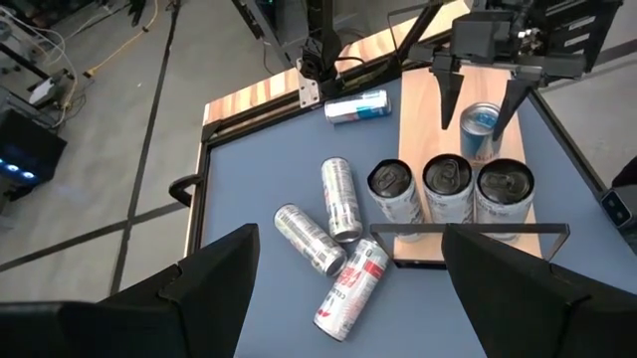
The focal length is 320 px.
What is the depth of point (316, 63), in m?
0.675
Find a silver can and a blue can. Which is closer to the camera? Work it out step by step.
Silver can: pixel (341, 203), depth ≈ 57.2 cm
Blue can: pixel (479, 117), depth ≈ 41.6 cm
Depths: 41.6 < 57.2
Closer to the camera: blue can
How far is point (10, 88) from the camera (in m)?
3.472
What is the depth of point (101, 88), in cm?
334.9
